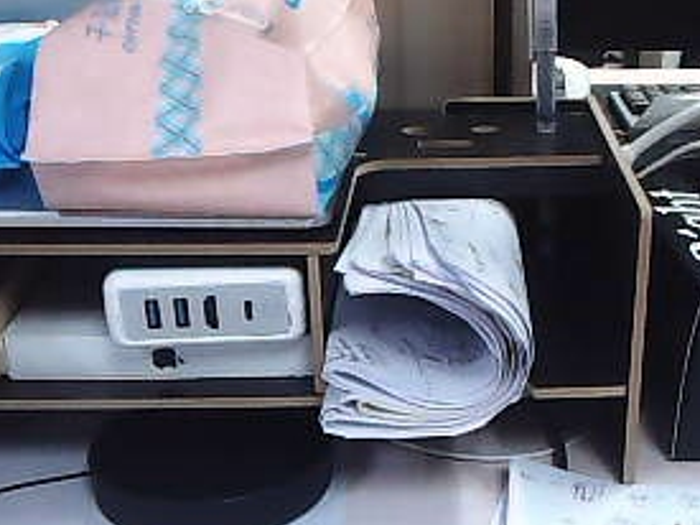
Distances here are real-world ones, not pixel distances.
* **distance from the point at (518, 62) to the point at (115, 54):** 264 millimetres.
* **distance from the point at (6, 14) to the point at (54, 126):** 181 millimetres.
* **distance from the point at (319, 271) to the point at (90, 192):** 90 millimetres.
